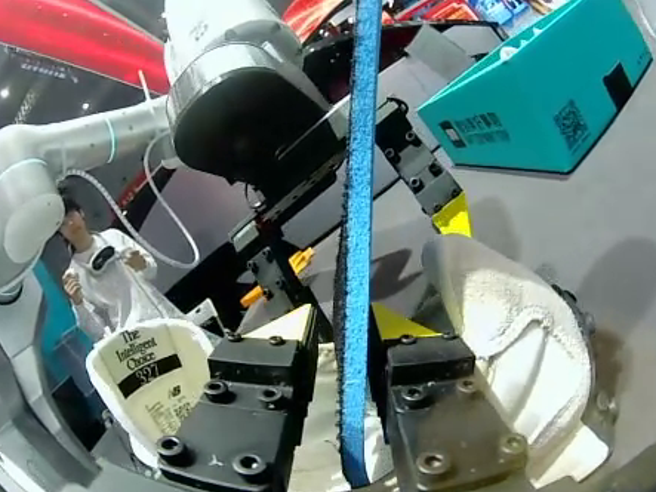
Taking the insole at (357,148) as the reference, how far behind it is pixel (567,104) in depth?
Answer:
16.2 cm
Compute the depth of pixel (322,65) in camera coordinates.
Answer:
235.3 cm
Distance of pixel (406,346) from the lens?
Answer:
8.4 cm
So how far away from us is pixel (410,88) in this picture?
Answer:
221.4 cm
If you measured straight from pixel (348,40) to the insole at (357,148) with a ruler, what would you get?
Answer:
269.0 cm
